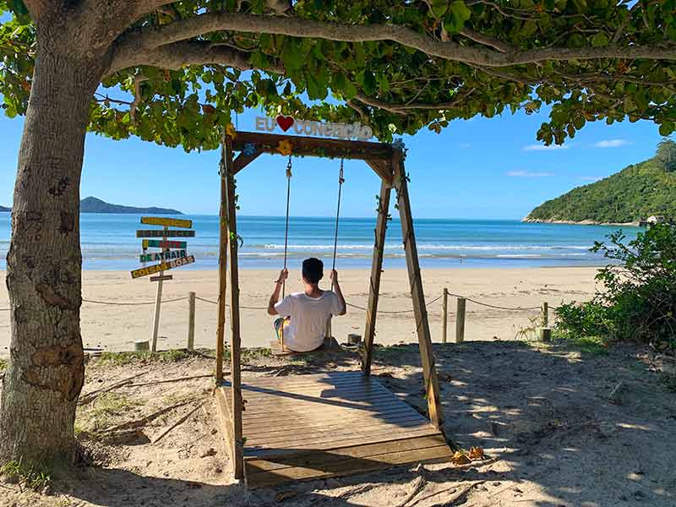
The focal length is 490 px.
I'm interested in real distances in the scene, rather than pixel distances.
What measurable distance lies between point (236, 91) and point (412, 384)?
380cm

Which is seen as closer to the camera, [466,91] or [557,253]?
[466,91]

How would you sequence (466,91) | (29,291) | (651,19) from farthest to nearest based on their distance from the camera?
(466,91) → (651,19) → (29,291)

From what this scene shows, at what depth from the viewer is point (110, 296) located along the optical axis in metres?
14.3

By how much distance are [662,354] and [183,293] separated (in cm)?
1252

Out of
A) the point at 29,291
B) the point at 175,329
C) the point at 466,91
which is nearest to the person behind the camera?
the point at 29,291

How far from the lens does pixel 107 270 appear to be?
2045 centimetres

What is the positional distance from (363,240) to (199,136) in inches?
1657

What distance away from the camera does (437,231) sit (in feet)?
224

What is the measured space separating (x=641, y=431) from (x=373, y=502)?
251 cm

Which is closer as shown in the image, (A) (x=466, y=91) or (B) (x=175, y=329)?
(A) (x=466, y=91)

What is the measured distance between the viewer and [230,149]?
4.04 meters

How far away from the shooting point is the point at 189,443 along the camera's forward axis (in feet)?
13.3

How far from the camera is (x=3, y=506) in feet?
8.89

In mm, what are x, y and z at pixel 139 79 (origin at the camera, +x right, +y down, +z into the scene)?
(-1778, -1552, 4410)

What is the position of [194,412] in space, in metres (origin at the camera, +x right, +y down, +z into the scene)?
(-1.35, 1.50, 4.66)

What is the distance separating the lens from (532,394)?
16.9 feet

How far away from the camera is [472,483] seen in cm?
334

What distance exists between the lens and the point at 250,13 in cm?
345

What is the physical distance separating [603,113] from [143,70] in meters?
4.59

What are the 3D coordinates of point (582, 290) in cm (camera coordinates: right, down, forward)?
(858, 129, 1731)

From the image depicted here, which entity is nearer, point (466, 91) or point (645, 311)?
point (466, 91)

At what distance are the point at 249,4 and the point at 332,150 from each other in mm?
1352
